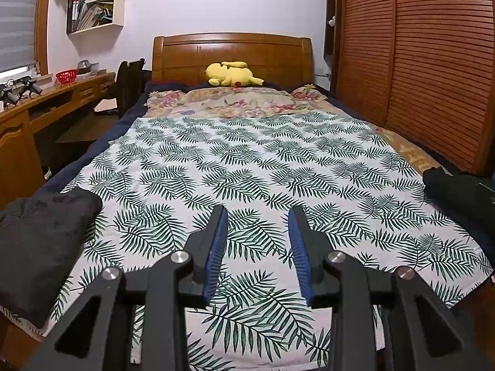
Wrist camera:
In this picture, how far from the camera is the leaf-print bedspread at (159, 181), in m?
Approximately 0.641 m
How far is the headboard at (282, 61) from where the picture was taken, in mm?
Approximately 2026 mm
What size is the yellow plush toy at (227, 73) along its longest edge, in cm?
Approximately 38.1 cm
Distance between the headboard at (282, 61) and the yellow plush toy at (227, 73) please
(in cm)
Approximately 56.5 cm
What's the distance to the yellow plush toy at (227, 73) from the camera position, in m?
Approximately 1.787 m
